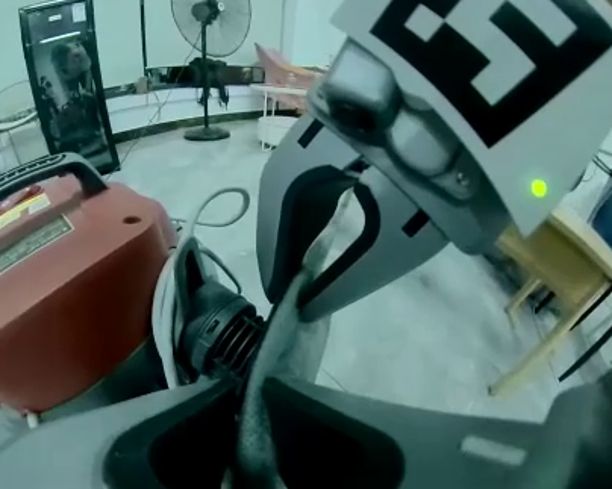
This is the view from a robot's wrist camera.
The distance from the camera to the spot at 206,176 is 117.8 centimeters.
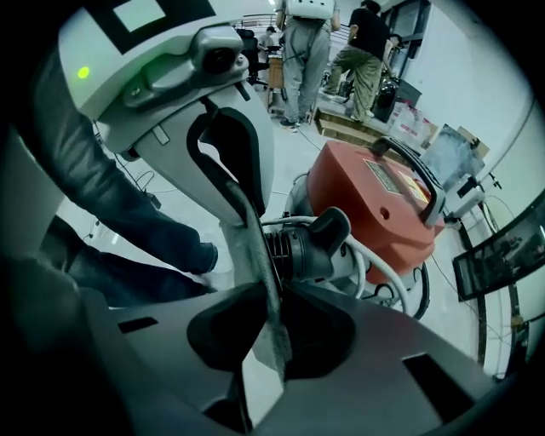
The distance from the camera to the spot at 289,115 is 106.7 centimeters.
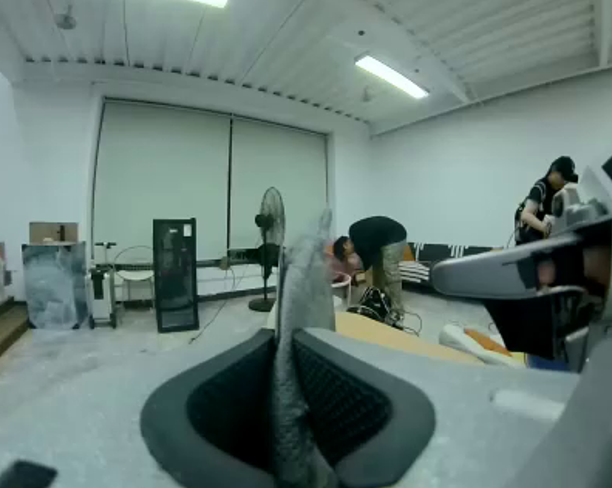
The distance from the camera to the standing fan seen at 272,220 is 272.1 centimeters.
